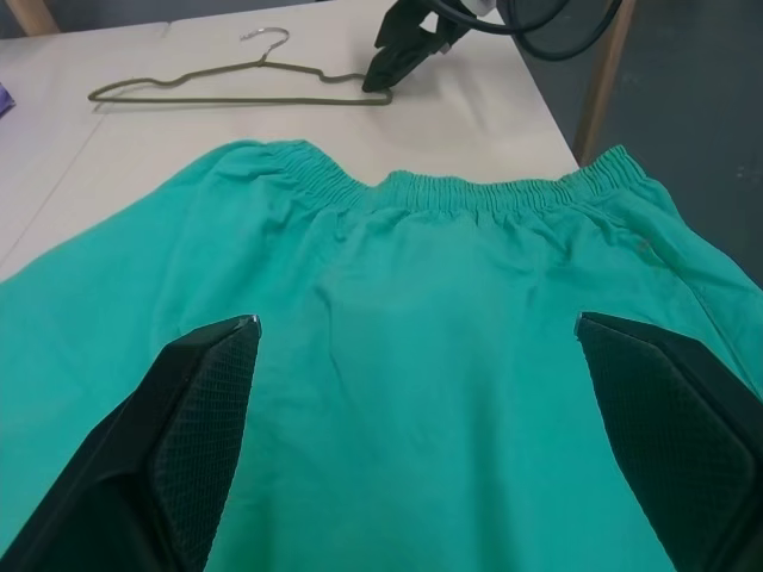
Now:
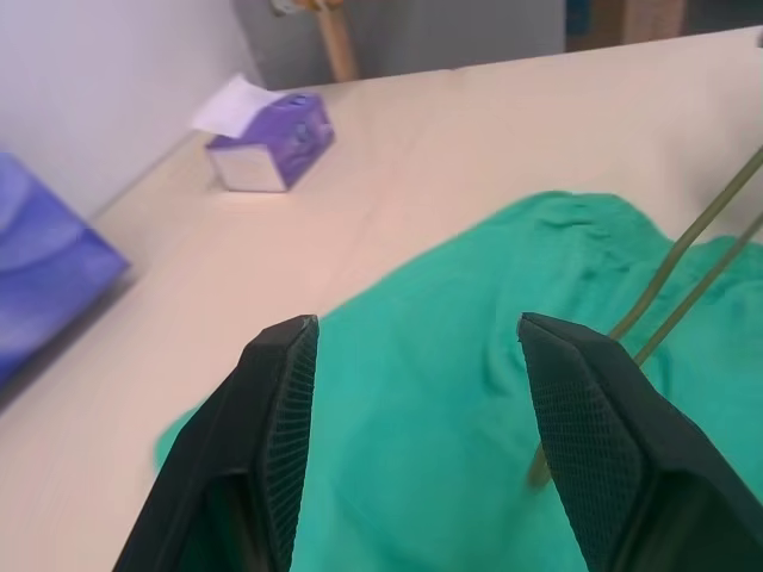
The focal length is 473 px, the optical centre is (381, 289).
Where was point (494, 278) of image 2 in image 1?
[170, 245]
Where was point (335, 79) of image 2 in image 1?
[25, 32]
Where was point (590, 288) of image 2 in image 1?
[280, 242]
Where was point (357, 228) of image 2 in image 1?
[30, 209]
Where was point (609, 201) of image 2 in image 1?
[298, 147]
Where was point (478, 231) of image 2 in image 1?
[158, 195]
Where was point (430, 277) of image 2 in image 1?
[97, 254]
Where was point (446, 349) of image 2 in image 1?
[111, 337]
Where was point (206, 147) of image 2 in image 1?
out of view
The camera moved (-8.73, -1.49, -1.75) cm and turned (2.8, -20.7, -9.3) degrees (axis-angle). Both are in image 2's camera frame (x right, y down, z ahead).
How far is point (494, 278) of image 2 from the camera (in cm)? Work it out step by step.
In image 1: (170, 245)
Lens distortion: small
With the camera's turn undone = (170, 245) rotated by (-2.8, 20.7, 9.3) degrees = (360, 254)
Disparity in x = 360 - 494 = -134 px
Pixels from centre = 360 - 381 = -21 px
Depth = (focal length · move right - pixels from centre · move ahead) / disparity = (473 · (-8.73) - (-21) · (-1.75)) / (-134) = (-4129.29 - 36.75) / (-134) = -4166.04 / (-134) = 31.1 cm
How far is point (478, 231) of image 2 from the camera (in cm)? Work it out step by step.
In image 1: (158, 195)
Lens distortion: small
With the camera's turn undone = (158, 195) rotated by (-2.8, 20.7, 9.3) degrees = (358, 208)
Disparity in x = 358 - 478 = -120 px
Pixels from centre = 358 - 381 = -23 px
Depth = (focal length · move right - pixels from centre · move ahead) / disparity = (473 · (-8.73) - (-23) · (-1.75)) / (-120) = (-4129.29 - 40.25) / (-120) = -4169.54 / (-120) = 34.7 cm
